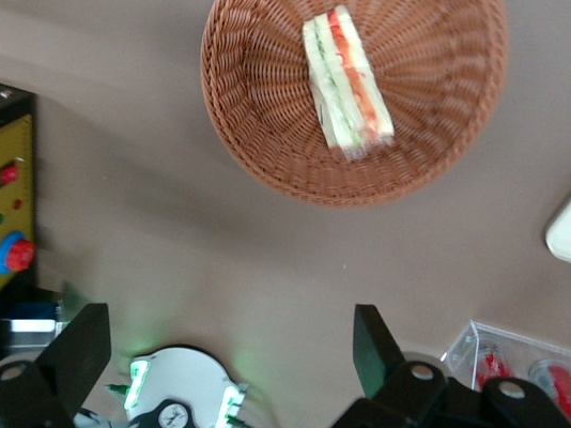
<question>How far into the scene is the sandwich, counting from the camera?</question>
<answer>It's 373mm away.</answer>
<question>you're the gripper. is the basket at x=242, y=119 less than 600mm from your fingertips? Return a boolean.</question>
<answer>True</answer>
<question>Find the gripper displacement, left-right and up-down in the camera view, that aligns it with the sandwich.</question>
<answer>The move is 87mm right and 101mm up.</answer>
